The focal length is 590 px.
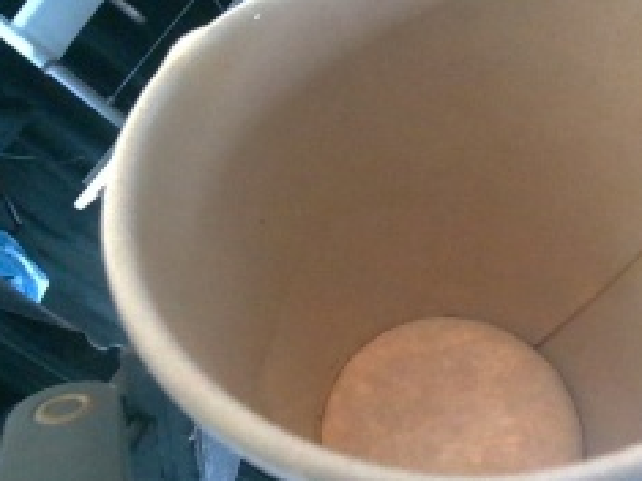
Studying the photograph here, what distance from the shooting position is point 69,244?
222.9 cm

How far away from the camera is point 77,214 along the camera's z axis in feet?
7.22

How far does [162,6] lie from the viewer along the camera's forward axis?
1912 mm

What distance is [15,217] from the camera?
2.11 metres

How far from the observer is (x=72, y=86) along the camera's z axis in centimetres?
179.5

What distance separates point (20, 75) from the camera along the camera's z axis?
2002 millimetres

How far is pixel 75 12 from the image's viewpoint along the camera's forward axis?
182.4 cm

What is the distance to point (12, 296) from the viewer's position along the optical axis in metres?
1.32

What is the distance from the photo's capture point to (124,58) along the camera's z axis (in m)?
1.97
